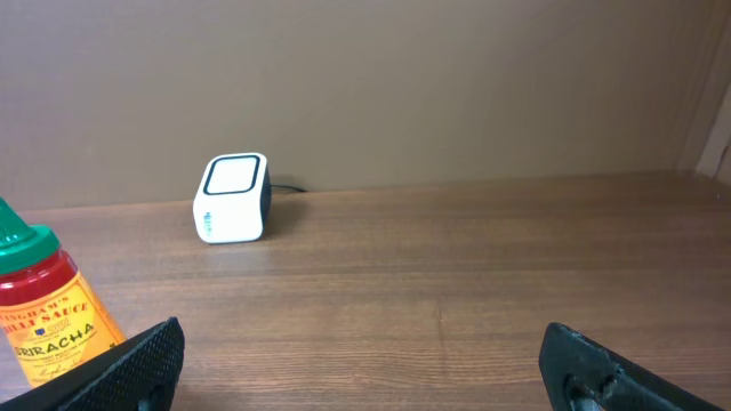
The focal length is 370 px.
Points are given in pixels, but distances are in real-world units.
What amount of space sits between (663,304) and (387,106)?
421mm

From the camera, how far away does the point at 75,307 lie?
0.237 metres

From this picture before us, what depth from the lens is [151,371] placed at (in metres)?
0.081

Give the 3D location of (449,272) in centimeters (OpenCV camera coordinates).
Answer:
(9.8, 7.7, 41.8)

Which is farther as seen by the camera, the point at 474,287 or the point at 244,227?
the point at 244,227

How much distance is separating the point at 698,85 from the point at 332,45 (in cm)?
56.7

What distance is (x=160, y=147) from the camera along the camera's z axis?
612mm

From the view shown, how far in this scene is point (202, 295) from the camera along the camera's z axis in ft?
1.345

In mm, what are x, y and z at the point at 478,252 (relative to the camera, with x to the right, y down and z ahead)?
(141, 59, 450)

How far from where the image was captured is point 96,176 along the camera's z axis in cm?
63.3

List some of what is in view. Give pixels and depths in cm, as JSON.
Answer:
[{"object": "sriracha bottle", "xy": [46, 320], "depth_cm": 22.8}, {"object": "scanner", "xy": [231, 198], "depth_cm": 49.1}]

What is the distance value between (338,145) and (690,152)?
0.591 meters

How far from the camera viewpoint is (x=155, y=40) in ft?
1.765

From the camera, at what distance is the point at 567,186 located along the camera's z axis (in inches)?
23.72

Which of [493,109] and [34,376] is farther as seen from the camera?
[493,109]

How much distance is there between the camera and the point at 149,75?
1.838 ft

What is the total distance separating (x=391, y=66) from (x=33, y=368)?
0.515 meters

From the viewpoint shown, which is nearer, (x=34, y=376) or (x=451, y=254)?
(x=34, y=376)
